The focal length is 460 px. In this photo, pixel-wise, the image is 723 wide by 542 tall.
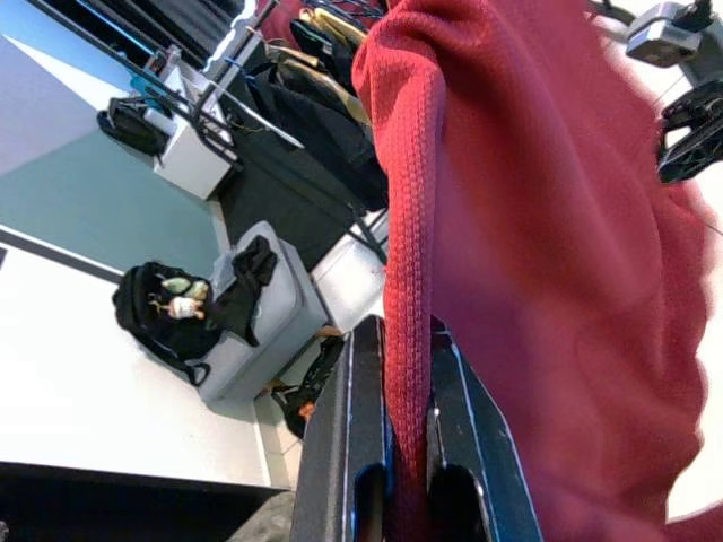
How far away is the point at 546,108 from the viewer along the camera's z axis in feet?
0.358

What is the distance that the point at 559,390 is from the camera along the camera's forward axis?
4.93 inches

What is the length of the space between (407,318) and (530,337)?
60 millimetres

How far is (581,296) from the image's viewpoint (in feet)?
0.433

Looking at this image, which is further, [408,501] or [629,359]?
[629,359]

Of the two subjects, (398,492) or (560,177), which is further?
(560,177)

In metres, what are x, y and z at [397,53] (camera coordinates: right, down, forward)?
(0.007, -0.044, 0.093)

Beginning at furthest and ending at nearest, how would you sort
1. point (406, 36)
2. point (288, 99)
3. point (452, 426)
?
point (288, 99)
point (406, 36)
point (452, 426)

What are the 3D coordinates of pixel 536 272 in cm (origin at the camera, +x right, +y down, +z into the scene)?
(4.7, 0.1, 12.3)

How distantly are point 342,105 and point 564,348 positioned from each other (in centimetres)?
108.0

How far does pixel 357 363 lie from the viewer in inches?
3.09

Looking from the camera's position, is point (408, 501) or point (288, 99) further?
point (288, 99)

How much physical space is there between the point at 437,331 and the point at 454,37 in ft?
0.213

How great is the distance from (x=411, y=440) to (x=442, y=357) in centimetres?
1.5

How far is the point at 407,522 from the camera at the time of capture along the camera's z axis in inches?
2.73

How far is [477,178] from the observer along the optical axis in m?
0.112

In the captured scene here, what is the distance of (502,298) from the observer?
0.116 m

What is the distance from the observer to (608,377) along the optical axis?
14.0cm

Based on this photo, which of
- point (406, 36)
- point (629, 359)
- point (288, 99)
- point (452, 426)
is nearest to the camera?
point (452, 426)

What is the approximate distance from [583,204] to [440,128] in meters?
0.058

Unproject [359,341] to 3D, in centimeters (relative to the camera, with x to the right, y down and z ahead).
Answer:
(-0.1, 1.3, 8.3)

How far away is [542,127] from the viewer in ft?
0.360

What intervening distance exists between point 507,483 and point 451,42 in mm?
88
